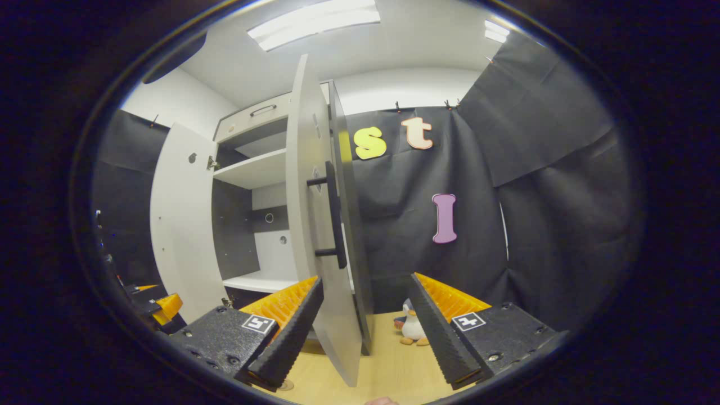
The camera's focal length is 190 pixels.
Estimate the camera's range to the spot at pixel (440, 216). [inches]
33.5
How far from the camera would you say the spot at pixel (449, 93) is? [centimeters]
101.8
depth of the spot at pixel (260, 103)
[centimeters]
49.7
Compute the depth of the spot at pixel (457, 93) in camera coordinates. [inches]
39.6
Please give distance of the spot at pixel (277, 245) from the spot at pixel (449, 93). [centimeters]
164.8
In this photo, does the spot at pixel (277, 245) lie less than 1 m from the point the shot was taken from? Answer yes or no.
yes
